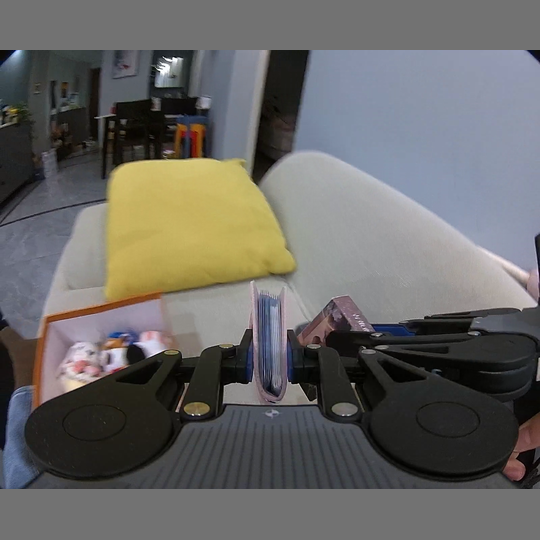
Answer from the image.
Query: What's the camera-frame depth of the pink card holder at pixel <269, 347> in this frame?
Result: 0.127 meters or so.
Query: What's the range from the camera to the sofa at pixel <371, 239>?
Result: 0.446 meters from the camera.
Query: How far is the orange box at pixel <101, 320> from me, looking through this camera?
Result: That's 0.350 meters.
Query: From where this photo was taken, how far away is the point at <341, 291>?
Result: The camera is 0.521 meters from the point at <341, 291>.
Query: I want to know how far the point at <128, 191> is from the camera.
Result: Looks like 0.537 meters.
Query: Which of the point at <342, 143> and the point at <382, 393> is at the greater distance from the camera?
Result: The point at <342, 143> lies farther out.
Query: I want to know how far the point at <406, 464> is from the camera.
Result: Looks like 0.038 meters.
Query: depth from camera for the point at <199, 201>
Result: 0.579 meters or so.
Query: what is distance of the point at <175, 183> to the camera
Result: 0.580 meters, roughly.
